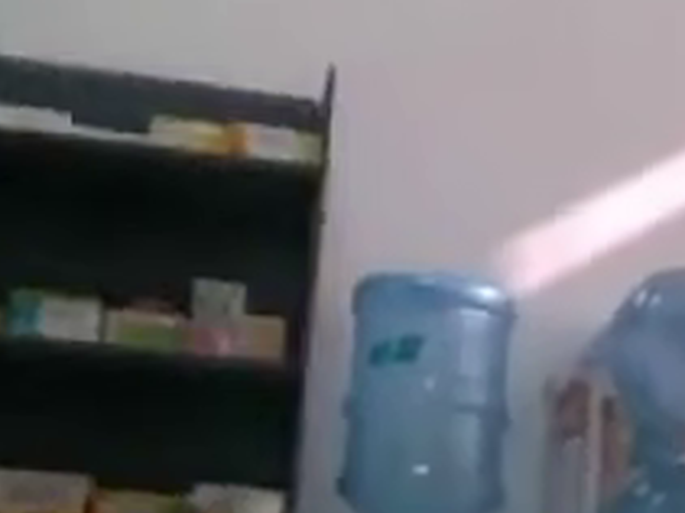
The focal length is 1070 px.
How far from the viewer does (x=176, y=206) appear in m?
1.86

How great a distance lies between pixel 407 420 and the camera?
161.5cm

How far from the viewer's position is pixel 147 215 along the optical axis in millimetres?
1879

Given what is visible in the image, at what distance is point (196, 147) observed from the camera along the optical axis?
1.71m

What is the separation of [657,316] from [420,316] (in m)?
0.36

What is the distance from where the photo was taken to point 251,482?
6.006 ft

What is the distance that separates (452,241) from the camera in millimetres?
1972

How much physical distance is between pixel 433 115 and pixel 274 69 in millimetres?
303

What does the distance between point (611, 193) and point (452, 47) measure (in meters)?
0.41

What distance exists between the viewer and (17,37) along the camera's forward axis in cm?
194.2

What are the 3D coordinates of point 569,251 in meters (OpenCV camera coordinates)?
(0.431, -0.008, 1.994)

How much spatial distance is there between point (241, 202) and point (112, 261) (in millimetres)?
250

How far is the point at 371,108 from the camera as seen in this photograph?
1994 millimetres

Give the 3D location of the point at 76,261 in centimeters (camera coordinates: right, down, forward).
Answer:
(-44.4, 1.0, 185.8)

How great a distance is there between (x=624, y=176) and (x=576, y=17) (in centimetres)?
32.4

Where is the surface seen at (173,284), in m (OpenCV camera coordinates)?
(-0.283, 0.049, 1.869)

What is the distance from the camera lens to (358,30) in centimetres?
201.6
